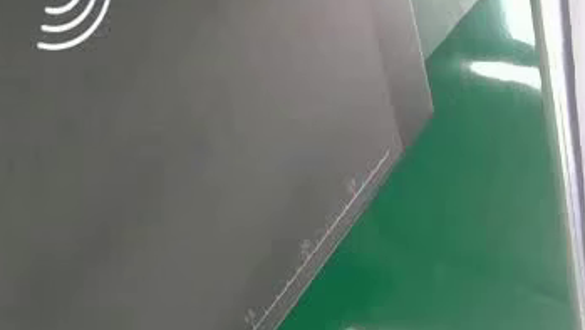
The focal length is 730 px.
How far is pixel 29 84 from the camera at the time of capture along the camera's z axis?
0.767 feet

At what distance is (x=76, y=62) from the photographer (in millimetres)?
249

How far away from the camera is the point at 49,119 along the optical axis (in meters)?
0.24

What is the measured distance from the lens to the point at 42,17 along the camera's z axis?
0.23 metres

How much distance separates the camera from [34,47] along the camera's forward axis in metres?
0.23
